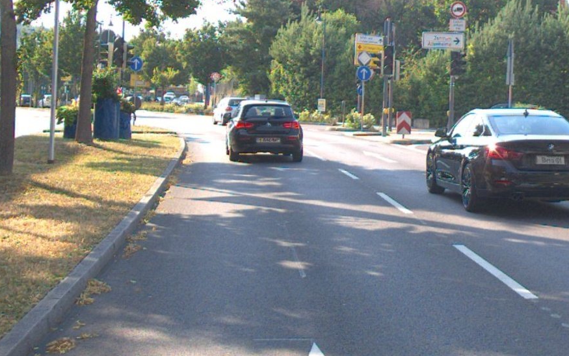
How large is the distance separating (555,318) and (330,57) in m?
59.8

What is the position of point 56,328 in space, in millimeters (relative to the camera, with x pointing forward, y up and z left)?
(7050, -940, 1494)

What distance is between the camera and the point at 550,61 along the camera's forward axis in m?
56.9

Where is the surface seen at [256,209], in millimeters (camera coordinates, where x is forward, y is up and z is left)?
(14539, -412, 385)

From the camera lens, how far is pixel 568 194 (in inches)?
528

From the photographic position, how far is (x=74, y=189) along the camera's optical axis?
51.6ft

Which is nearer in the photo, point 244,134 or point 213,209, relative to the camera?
point 213,209

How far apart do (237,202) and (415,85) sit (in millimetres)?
47222

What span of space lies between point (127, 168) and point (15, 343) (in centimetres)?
1490

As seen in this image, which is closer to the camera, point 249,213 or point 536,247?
point 536,247

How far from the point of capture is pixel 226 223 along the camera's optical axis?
13058 millimetres

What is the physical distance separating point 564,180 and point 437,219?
1.66 m

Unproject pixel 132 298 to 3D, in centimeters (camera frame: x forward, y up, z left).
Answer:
(822, -88, 117)

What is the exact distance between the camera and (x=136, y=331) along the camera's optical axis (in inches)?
275

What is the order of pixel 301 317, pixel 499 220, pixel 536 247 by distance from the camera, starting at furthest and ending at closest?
pixel 499 220 > pixel 536 247 > pixel 301 317

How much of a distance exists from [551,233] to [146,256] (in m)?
4.91

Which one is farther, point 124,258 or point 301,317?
point 124,258

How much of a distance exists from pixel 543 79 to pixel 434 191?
41317 millimetres

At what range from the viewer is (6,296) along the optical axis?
7500mm

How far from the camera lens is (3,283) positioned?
8034 mm

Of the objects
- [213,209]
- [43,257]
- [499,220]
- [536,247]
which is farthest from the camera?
[213,209]

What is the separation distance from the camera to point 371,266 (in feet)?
32.1

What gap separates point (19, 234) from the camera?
11.0 meters
